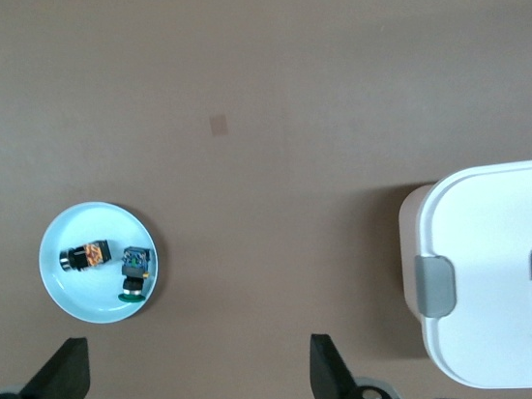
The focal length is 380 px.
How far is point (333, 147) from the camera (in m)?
0.533
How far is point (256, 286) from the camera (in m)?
0.558
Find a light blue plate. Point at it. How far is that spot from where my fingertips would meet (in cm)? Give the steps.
Where the fingertips would meet: at (202, 342), depth ≈ 16.4 cm
Light blue plate: at (88, 293), depth ≈ 58.1 cm
Forward = object depth - fingertip depth = 58.1 - 16.4 = 41.7 cm
Right of the fingertips ≈ -20.3 cm
Down from the fingertips ≈ 8.1 cm
Straight-line distance = √(forward² + right² + down²) = √(41.7² + (-20.3)² + 8.1²) = 47.1 cm
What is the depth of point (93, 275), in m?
0.579
